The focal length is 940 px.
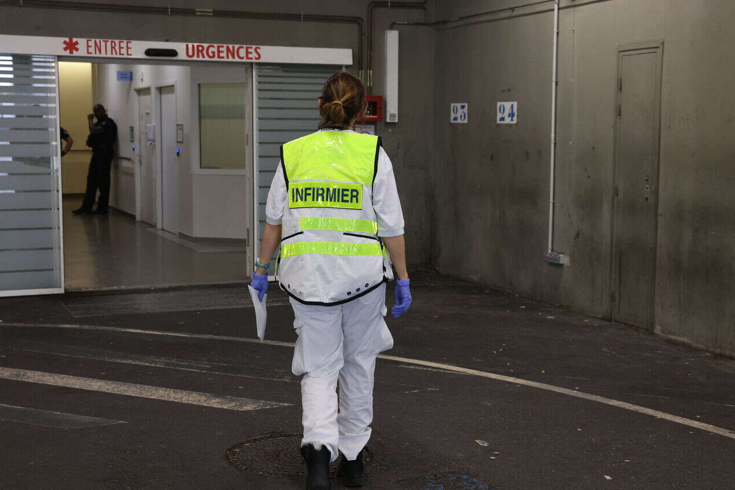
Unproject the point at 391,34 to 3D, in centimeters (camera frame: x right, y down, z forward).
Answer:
(28, -248, 1113)

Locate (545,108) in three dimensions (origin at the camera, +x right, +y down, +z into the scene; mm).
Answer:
(1787, -1374, 9501)

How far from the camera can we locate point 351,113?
437 cm

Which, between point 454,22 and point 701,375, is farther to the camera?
point 454,22

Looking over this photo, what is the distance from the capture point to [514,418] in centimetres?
566

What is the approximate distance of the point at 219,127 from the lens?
1373 centimetres

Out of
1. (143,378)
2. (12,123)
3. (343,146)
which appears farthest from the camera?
(12,123)

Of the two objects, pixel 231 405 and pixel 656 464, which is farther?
pixel 231 405

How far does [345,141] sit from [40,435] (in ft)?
7.94

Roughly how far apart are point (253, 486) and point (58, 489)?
91 cm

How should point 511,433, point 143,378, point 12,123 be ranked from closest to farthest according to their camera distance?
point 511,433 → point 143,378 → point 12,123

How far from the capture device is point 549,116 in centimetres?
942

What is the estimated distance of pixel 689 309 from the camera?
7.74 m

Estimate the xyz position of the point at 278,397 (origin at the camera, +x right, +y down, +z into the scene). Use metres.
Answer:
(-0.57, 0.97, 5.99)

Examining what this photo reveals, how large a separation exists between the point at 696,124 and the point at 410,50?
4542 mm

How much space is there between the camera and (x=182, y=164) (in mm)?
14380

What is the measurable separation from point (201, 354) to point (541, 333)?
2951 millimetres

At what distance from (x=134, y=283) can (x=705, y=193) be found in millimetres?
6012

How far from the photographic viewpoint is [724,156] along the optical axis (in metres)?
7.33

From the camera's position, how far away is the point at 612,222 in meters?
8.63

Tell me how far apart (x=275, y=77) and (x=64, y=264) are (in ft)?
10.5

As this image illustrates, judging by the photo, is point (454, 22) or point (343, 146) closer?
point (343, 146)

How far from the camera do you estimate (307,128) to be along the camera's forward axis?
11.0 m
